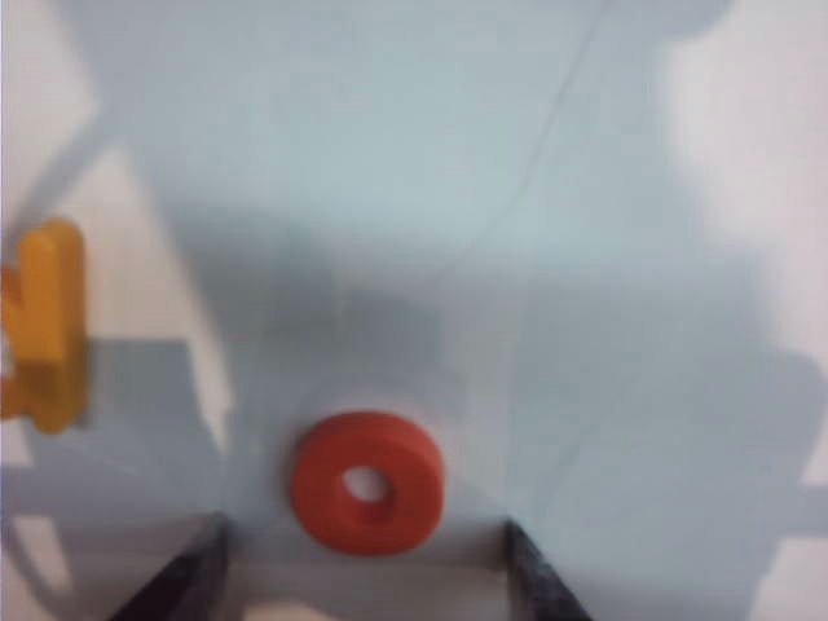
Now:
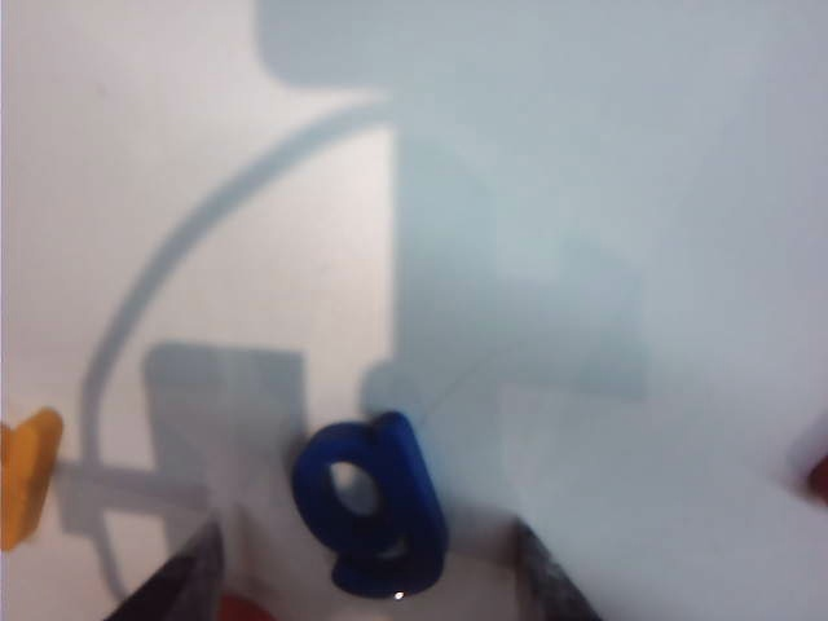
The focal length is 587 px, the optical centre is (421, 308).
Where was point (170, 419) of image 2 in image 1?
[184, 218]
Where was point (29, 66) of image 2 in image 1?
out of view
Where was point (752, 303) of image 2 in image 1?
out of view
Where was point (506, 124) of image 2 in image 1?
out of view
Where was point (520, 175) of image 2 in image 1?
out of view
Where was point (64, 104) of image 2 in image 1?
out of view
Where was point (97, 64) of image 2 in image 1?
out of view
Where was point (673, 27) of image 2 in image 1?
out of view
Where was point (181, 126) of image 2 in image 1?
out of view
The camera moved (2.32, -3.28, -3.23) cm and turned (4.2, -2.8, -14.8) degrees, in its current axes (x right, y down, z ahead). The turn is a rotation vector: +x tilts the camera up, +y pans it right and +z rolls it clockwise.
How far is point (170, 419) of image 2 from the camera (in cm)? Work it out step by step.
Match in image 1: (184, 218)
Lens distortion: small
With the camera's turn undone = (184, 218) rotated by (-4.2, 2.8, 14.8) degrees = (243, 210)
Shift in y = 210 - 419 = -209 px
Pixels from centre = 210 - 308 = -98 px
Depth = (focal length * move down - pixels from centre * move ahead) / shift = (587 * (-3.28) - (-98) * (-3.23)) / (-209) = (-1925.36 - 316.54) / (-209) = -2241.9 / (-209) = 10.7 cm
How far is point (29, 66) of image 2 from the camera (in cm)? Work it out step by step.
Match in image 1: out of view, so can't triangulate
Depth by eye ~ 9.0 cm
